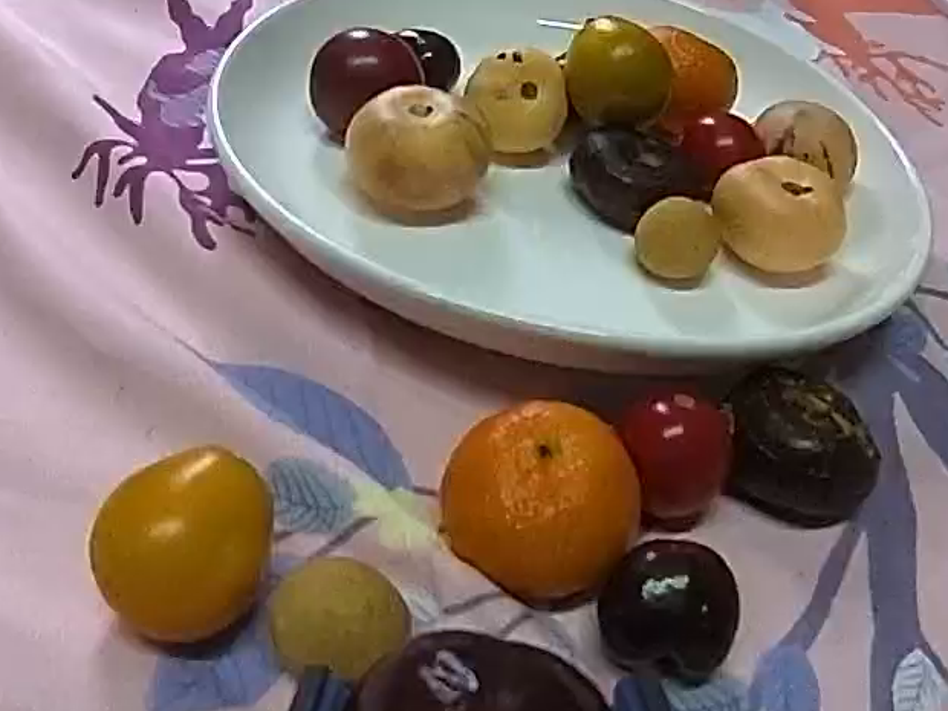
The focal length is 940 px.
> Would a person facing the camera see the yellow-orange egg-shaped tomato at (x=182, y=532) to the right of the bright orange mandarin at (x=538, y=483)?
A. yes B. no
A
> For someone standing behind the camera and looking the same way, is the yellow-orange egg-shaped tomato at (x=182, y=532) to their right or left?
A. right B. left
B
